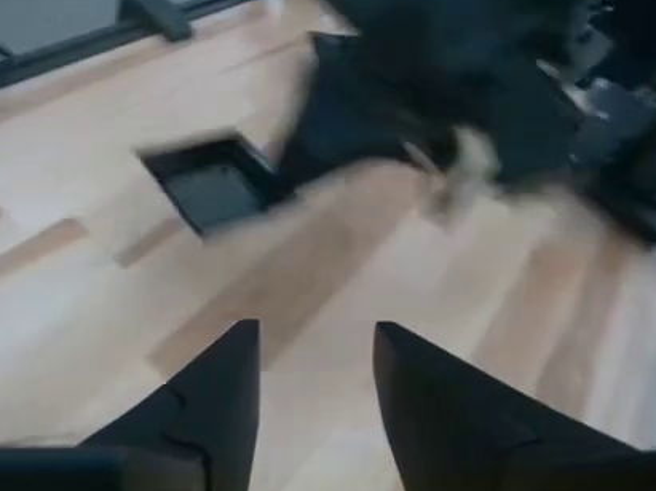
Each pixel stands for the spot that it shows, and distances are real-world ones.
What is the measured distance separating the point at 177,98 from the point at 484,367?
0.271 metres

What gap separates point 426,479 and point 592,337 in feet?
1.165

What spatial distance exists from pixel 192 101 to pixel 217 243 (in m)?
0.121

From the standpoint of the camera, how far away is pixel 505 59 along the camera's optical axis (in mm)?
227

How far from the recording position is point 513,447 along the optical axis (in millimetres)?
60

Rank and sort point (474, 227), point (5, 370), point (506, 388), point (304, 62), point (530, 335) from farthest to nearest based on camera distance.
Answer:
point (304, 62)
point (474, 227)
point (530, 335)
point (5, 370)
point (506, 388)

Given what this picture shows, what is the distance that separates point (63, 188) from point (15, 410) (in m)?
0.125

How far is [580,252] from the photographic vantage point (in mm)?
444

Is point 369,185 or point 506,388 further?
point 369,185

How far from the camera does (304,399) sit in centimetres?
26.6

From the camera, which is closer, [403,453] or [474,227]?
[403,453]

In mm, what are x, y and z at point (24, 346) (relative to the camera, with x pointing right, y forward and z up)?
(-139, 220, -46)

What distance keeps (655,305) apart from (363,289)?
0.880 ft

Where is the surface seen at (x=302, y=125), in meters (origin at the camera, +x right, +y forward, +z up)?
(-0.013, 0.252, 0.059)

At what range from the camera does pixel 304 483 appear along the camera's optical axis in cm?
24.2

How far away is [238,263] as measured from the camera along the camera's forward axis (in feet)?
0.971

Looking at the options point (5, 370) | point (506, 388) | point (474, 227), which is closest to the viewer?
point (506, 388)

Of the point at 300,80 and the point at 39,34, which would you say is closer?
the point at 39,34

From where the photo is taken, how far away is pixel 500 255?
39.9 centimetres

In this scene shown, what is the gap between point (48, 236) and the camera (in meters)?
0.255

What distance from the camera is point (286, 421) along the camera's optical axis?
255 millimetres

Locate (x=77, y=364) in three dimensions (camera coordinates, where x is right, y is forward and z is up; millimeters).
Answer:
(-116, 226, -55)

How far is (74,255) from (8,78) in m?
0.136
